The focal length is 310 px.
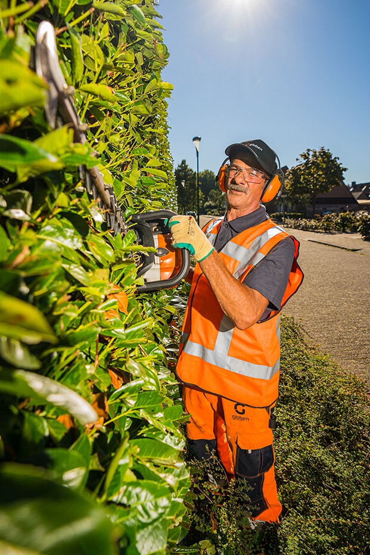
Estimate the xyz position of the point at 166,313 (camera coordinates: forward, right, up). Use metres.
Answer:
(2.61, -0.15, -0.30)

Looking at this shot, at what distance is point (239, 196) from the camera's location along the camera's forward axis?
279 cm

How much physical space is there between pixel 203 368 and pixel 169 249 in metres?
1.04

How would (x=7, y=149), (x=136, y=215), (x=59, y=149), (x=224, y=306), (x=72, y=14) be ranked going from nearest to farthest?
(x=7, y=149) → (x=59, y=149) → (x=72, y=14) → (x=136, y=215) → (x=224, y=306)

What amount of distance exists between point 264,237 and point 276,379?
1.11 metres

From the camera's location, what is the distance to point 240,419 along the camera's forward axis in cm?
240

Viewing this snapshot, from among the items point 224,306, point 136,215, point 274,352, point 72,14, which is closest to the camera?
point 72,14

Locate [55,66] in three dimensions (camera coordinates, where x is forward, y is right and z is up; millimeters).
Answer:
(546, -229, 375)

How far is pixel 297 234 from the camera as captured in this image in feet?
86.9

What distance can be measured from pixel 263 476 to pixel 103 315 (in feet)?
7.39

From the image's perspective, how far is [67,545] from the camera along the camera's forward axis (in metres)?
0.32

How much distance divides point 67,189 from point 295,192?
40.8 m

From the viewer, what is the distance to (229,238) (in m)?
2.79

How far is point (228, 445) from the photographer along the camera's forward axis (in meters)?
2.56

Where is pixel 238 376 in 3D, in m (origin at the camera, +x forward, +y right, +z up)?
(2.37, 0.40, -0.75)

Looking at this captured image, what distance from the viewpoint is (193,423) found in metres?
2.68

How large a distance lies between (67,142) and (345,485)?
10.8 ft

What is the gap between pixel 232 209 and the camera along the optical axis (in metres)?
2.91

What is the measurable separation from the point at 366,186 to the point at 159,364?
90404 mm

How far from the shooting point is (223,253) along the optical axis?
2673 millimetres

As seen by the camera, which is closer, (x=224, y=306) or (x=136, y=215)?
(x=136, y=215)

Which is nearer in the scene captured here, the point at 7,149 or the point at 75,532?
the point at 75,532

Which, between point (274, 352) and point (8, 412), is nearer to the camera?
point (8, 412)
